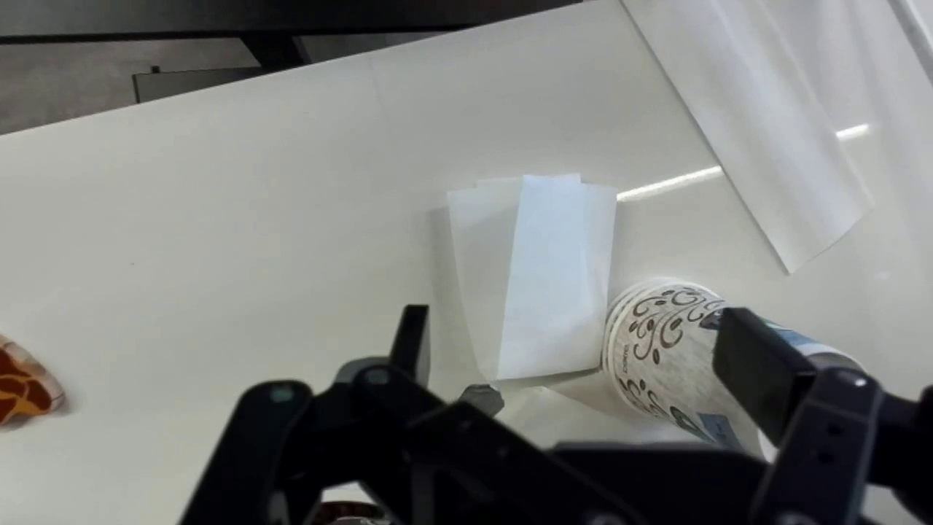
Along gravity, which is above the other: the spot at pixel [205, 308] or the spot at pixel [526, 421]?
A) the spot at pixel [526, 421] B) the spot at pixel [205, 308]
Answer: A
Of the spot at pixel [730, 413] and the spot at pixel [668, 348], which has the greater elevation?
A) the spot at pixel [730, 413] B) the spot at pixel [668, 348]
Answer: A
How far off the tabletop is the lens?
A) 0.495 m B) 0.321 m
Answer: B
